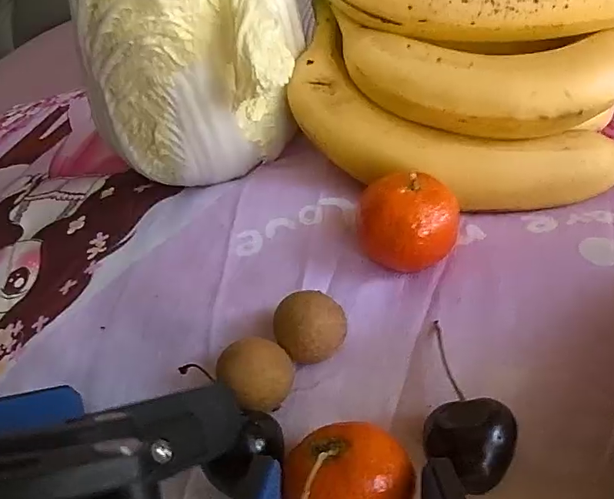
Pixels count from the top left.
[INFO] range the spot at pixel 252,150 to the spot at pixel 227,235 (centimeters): 4.9
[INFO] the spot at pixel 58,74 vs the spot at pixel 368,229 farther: spot at pixel 58,74
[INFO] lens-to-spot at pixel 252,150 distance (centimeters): 23.8
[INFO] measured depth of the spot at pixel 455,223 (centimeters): 17.4
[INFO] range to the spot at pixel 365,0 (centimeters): 18.4
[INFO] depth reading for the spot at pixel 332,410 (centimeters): 14.8
